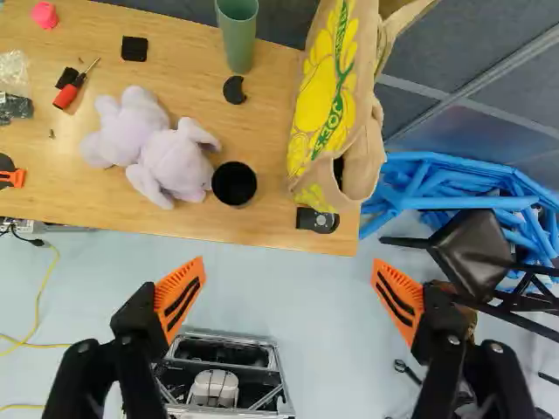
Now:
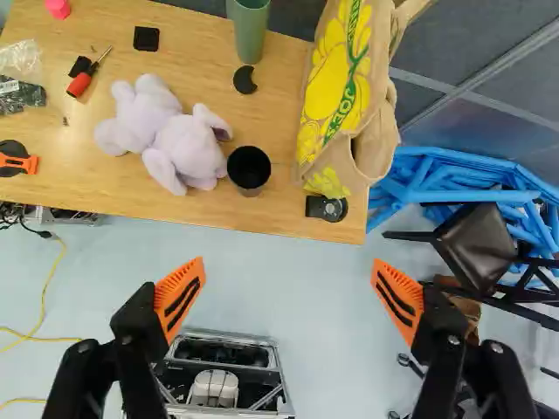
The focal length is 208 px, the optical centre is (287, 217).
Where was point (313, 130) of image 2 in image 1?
[302, 143]
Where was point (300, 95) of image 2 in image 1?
[292, 105]
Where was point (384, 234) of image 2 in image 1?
[381, 239]
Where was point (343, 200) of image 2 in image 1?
[333, 213]
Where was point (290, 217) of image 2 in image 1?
[281, 229]
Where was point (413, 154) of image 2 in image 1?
[410, 159]
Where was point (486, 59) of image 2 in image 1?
[482, 67]
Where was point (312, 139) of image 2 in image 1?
[301, 152]
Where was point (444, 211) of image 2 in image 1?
[441, 216]
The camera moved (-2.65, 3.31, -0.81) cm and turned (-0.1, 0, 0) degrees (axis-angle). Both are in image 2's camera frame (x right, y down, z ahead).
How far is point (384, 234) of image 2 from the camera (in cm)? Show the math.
In image 1: (381, 239)
Lens distortion: small
Corrected for the turn = (381, 239) rotated by (0.1, 0, 0) degrees = (381, 239)
Disparity in y = 239 − 234 = 5 px, too small to triangulate
Depth by eye ≈ 139.8 cm
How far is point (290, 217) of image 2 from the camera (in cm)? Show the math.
In image 1: (281, 229)
Lens distortion: small
Corrected for the turn = (281, 229) rotated by (0.1, 0, 0) degrees = (281, 229)
Disparity in y = 229 − 217 = 12 px
Pixels from centre = 229 − 217 = 12 px
Depth = (focal length × move down − pixels from centre × move ahead) ÷ disparity = (208 × 3.31 − 12 × (-0.81)) ÷ 12 = (688.48 − (-9.72)) ÷ 12 = 698.2 ÷ 12 = 58.2 cm
